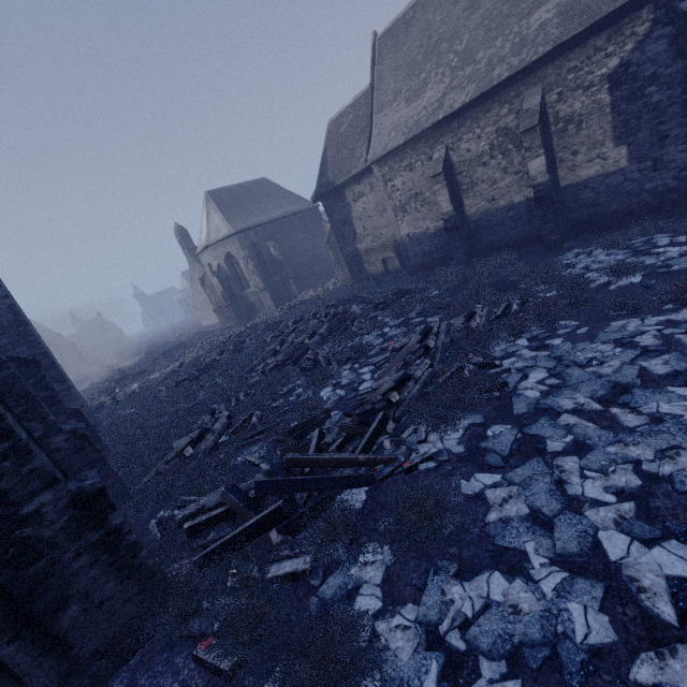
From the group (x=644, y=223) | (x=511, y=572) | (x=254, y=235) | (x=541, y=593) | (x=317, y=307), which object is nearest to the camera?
(x=541, y=593)

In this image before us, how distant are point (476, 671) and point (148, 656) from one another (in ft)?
12.5

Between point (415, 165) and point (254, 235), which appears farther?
point (254, 235)

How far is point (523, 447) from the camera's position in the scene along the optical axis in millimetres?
5066

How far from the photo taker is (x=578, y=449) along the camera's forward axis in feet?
15.3

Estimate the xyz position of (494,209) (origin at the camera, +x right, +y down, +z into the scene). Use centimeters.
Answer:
(720, -638, 1639)

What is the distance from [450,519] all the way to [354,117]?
2497 cm

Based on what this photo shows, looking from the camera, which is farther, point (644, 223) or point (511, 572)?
point (644, 223)

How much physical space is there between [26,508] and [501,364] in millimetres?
7738

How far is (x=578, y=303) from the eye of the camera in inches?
335

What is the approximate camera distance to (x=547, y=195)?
13.5m

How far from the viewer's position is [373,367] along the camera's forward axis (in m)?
10.0

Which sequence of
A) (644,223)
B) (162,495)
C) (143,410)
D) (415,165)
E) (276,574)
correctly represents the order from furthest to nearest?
(415,165)
(143,410)
(644,223)
(162,495)
(276,574)

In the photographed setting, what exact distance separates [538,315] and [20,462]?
968 centimetres

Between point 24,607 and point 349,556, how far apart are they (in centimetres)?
365

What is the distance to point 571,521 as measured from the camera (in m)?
3.73

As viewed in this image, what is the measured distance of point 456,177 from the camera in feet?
55.5

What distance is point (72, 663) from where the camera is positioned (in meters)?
4.01

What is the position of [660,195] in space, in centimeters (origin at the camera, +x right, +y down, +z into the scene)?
(1131, -526, 1225)

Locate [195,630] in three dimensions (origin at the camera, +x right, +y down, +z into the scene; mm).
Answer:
(-1823, 3546, 4242)

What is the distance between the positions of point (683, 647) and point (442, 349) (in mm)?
6504

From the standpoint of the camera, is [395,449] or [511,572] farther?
[395,449]

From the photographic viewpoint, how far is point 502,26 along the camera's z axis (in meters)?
13.9
